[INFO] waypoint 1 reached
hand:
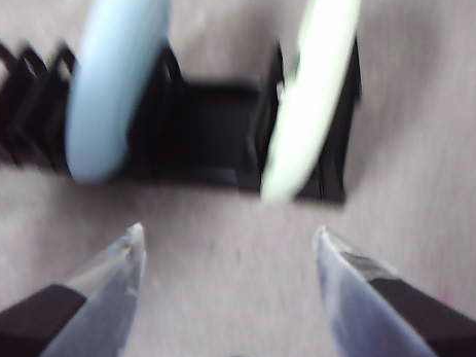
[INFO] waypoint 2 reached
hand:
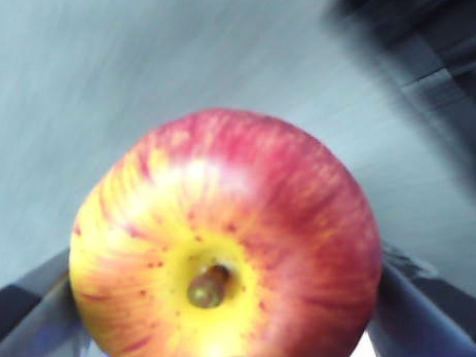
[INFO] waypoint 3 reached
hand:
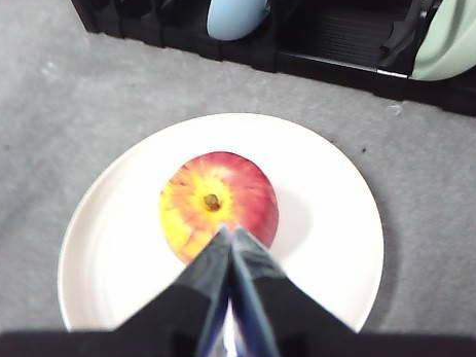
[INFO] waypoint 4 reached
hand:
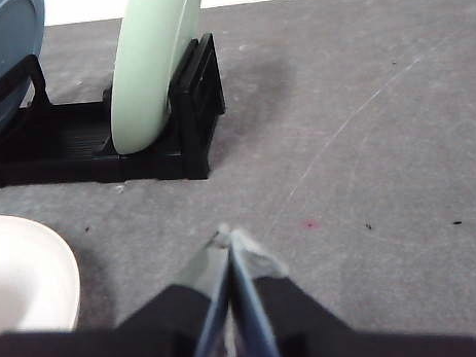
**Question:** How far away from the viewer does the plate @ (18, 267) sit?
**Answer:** 0.303 meters.

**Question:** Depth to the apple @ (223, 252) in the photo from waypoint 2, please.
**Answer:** 0.089 meters.

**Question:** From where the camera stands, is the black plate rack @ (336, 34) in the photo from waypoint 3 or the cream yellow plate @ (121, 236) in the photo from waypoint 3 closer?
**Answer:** The cream yellow plate.

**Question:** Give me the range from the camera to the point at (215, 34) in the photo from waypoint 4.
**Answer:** 0.636 meters.

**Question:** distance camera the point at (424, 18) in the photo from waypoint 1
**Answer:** 0.458 meters.

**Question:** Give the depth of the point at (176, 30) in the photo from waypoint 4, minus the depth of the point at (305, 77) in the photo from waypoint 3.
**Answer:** -0.092 meters.

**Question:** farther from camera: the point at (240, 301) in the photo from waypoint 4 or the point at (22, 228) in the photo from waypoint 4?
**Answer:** The point at (22, 228) in the photo from waypoint 4.

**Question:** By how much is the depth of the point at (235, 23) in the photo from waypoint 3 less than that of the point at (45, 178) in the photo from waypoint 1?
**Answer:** 0.154 meters.

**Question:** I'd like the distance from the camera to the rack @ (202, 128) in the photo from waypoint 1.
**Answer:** 0.465 meters.

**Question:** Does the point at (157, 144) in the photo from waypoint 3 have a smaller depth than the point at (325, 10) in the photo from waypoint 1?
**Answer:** No.

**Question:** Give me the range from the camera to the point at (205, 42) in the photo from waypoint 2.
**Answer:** 0.315 meters.

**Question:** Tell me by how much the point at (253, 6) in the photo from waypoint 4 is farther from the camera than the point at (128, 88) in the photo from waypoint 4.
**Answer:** 0.428 meters.

